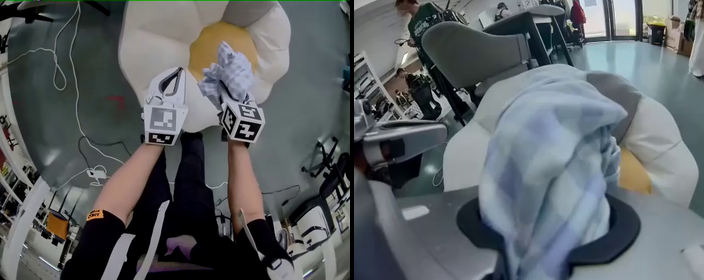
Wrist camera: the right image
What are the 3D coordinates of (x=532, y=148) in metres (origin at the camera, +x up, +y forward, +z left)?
(-0.006, 0.081, -0.002)

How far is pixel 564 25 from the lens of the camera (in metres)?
1.515

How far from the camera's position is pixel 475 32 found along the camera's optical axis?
0.270m

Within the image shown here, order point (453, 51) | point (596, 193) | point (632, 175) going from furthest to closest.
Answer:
point (453, 51) > point (632, 175) > point (596, 193)

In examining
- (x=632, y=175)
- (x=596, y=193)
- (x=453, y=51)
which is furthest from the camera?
(x=453, y=51)

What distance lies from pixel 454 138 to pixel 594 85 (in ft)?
1.767

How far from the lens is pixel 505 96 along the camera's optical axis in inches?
14.85

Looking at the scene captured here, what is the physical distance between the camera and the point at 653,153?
0.836 ft

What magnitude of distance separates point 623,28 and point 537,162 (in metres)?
3.589

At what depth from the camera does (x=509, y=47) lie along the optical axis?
35.7cm

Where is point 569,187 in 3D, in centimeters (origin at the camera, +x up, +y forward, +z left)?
(-3.5, 7.9, -2.8)

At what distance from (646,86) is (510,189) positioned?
1.360 m

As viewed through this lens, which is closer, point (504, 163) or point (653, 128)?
point (504, 163)

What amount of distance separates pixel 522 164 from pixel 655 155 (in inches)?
17.00

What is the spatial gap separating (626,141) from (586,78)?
301 millimetres

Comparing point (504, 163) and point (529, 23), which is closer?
point (504, 163)

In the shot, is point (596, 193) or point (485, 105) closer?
point (596, 193)

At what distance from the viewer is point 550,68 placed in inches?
15.69

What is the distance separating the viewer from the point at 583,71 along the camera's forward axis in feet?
1.319

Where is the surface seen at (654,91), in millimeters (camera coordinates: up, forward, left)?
(395, 620, -1104)

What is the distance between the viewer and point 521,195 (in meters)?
0.088

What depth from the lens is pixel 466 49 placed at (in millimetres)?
313

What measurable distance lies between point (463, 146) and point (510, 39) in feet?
1.306
